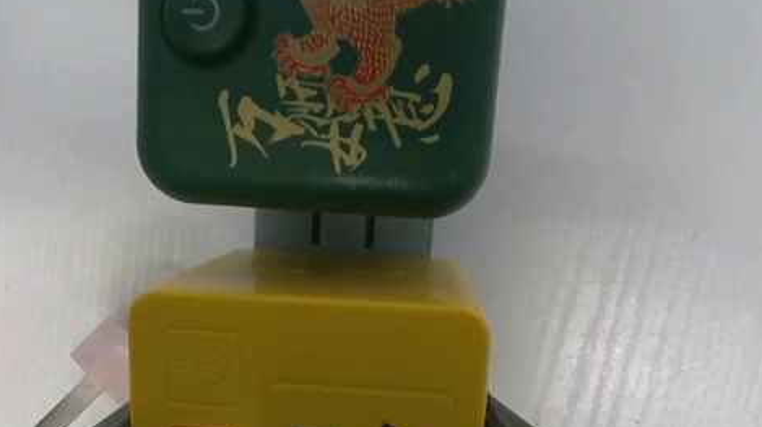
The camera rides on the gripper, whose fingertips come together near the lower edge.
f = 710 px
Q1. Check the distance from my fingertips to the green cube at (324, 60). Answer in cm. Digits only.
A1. 7

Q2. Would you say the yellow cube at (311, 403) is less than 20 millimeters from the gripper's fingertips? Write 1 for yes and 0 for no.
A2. 0

